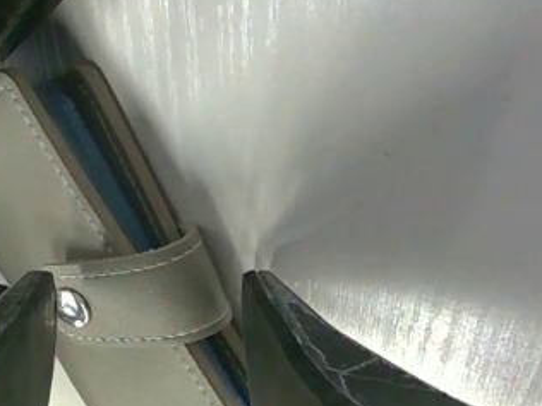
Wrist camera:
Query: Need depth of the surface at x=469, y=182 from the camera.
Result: 0.116 m
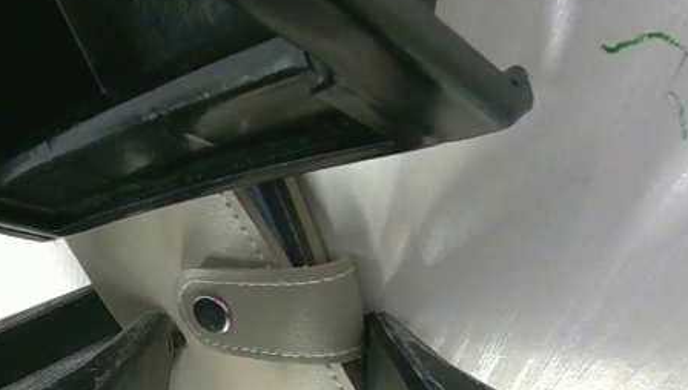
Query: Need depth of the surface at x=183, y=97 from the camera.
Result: 0.092 m
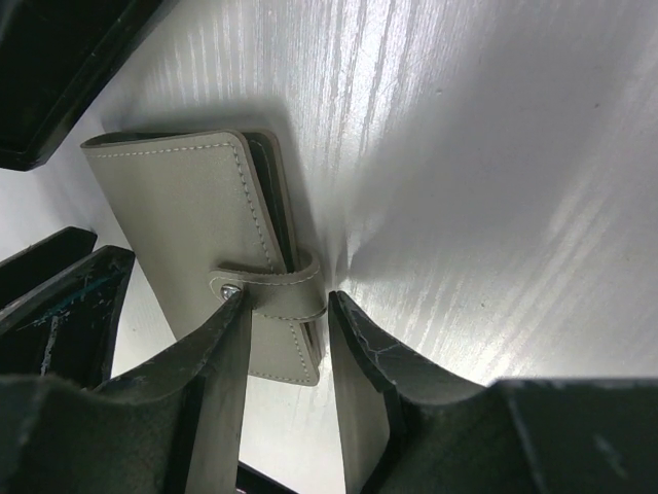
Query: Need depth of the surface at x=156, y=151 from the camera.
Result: 0.134 m
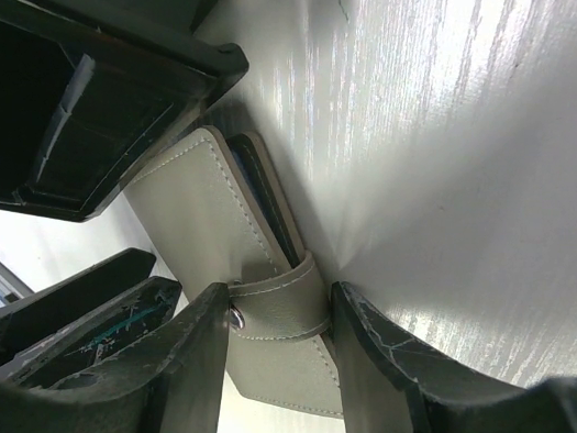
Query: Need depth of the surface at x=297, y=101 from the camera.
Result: 0.128 m
